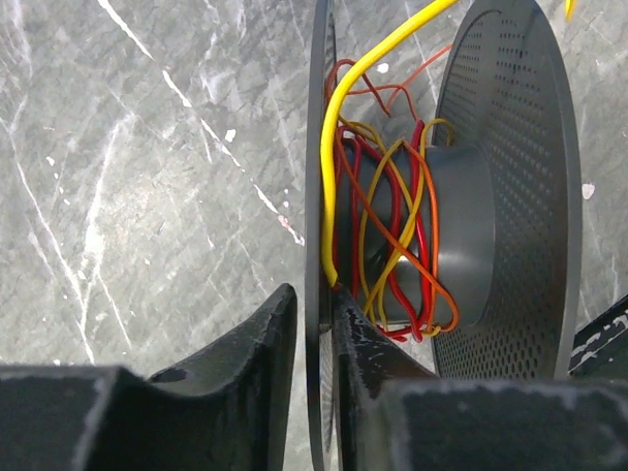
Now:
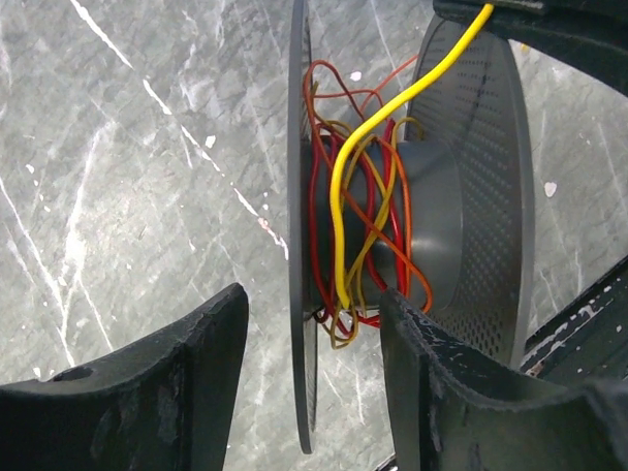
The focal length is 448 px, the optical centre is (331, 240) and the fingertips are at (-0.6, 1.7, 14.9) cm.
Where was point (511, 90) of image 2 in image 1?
[555, 81]
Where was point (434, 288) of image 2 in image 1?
[460, 306]
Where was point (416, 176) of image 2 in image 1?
[446, 185]
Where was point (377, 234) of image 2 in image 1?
[401, 252]
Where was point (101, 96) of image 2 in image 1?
[121, 87]
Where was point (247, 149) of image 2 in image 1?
[268, 143]
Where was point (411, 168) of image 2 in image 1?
[440, 177]
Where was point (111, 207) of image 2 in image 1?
[129, 201]
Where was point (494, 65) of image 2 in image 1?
[535, 53]
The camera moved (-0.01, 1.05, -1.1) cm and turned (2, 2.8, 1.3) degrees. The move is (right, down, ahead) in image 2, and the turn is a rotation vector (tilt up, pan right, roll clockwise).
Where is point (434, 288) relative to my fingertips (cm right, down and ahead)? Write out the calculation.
In image 1: (460, 306)
Lens distortion: small
Corrected for the turn = (460, 306) rotated by (-2, -2.8, -1.3) degrees = (439, 318)
Shift in y = 318 - 288 = 30 px
Pixels from centre = 318 - 240 = 78 px
Depth = (focal length * move down - pixels from centre * move ahead) / shift = (448 * 1.05 - 78 * (-1.1)) / 30 = (470.4 - (-85.8)) / 30 = 556.2 / 30 = 18.5 cm
Right of the camera = (x - centre x) * depth / focal length = (434 - 331) * 18.5 / 448 = 4.3 cm
Down from the camera = (y - centre y) * depth / focal length = (288 - 240) * 18.5 / 448 = 2.0 cm
Offset = (right, down, depth) - fingertips = (4.3, 2.0, 18.5) - (-0.6, 1.7, 14.9) = (4.9, 0.3, 3.6) cm
Would closing now pinch that exact spot? no
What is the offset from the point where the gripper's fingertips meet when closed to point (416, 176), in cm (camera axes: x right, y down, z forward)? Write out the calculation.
In image 1: (446, 185)
Lens distortion: small
Corrected for the turn = (446, 185) rotated by (-2, -2.8, -1.3) degrees = (421, 199)
Shift in y = 199 - 176 = 23 px
Pixels from centre = 199 - 240 = -41 px
Depth = (focal length * move down - pixels from centre * move ahead) / shift = (448 * 1.05 - (-41) * (-1.1)) / 23 = (470.4 - 45.1) / 23 = 425.3 / 23 = 18.5 cm
Right of the camera = (x - centre x) * depth / focal length = (416 - 331) * 18.5 / 448 = 3.5 cm
Down from the camera = (y - centre y) * depth / focal length = (176 - 240) * 18.5 / 448 = -2.6 cm
Offset = (right, down, depth) - fingertips = (3.5, -2.6, 18.5) - (-0.6, 1.7, 14.9) = (4.1, -4.3, 3.6) cm
Would closing now pinch that exact spot? no
